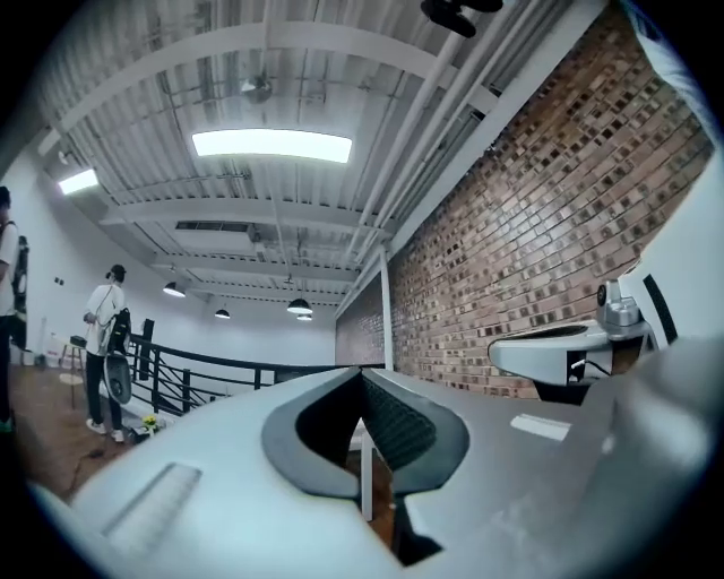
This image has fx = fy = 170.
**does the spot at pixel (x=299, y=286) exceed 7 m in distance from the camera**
No

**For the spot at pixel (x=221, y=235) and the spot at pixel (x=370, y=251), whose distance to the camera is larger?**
The spot at pixel (x=370, y=251).

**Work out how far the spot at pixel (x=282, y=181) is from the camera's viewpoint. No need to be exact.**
About 1.8 m from the camera.

